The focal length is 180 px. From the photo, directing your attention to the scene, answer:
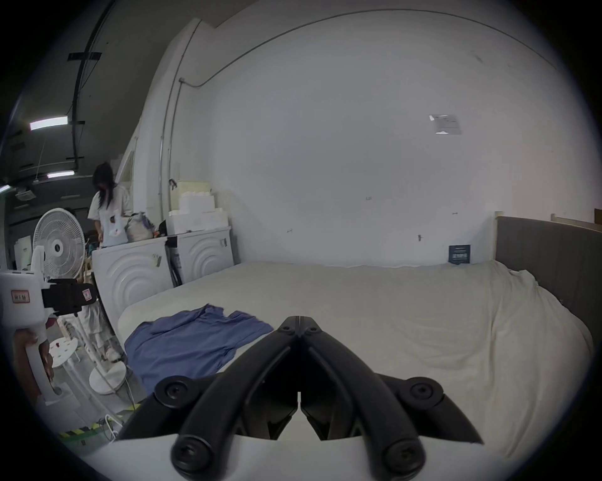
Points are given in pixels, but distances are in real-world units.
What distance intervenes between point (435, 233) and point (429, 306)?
2.260ft

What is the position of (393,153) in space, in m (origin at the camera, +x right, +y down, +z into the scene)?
(0.627, -0.599, 1.018)

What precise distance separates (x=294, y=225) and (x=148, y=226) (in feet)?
3.778

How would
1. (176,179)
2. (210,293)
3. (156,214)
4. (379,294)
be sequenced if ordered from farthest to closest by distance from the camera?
(176,179) → (156,214) → (210,293) → (379,294)

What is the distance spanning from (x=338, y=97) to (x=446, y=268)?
1458mm

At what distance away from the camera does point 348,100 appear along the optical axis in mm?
1068

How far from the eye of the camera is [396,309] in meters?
0.555

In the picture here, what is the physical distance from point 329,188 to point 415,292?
0.913 m

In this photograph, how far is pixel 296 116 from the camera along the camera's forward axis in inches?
50.28

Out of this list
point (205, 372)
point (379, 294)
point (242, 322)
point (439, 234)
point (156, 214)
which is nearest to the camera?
point (205, 372)

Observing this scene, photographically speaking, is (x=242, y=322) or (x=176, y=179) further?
(x=176, y=179)

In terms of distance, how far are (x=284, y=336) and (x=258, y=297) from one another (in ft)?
2.535

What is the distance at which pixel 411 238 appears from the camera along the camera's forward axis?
1.053m

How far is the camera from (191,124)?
6.125 ft

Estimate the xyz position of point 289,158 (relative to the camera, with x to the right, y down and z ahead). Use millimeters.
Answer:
(-99, -682, 1368)

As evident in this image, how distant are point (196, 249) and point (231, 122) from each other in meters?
1.428

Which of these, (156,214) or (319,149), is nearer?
(319,149)

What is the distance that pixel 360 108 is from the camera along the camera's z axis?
1045mm

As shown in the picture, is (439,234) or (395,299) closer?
(395,299)

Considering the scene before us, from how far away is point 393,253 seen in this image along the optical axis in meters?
1.118

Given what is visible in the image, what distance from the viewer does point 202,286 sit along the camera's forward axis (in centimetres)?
97.1

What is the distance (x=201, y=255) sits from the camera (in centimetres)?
131.1

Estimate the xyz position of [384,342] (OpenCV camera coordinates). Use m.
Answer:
(0.231, 0.282, 0.407)
